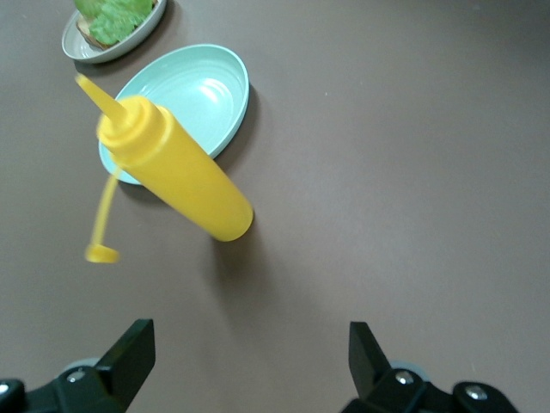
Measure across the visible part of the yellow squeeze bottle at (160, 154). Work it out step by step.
True span ≈ 4.3 cm
Endpoints: (137, 178), (185, 130)
Span in pixels = √((185 − 137)² + (178 − 130)²) = 68 px
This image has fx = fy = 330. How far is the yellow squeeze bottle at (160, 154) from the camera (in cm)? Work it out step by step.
Depth = focal length × true span / span in pixels = 330 × 4.3 / 68 = 20.9 cm
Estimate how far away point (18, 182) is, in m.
0.46
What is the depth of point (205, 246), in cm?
31.5
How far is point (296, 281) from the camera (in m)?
0.27
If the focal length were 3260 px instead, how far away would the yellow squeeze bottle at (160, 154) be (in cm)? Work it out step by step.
Depth = focal length × true span / span in pixels = 3260 × 4.3 / 68 = 206.1 cm
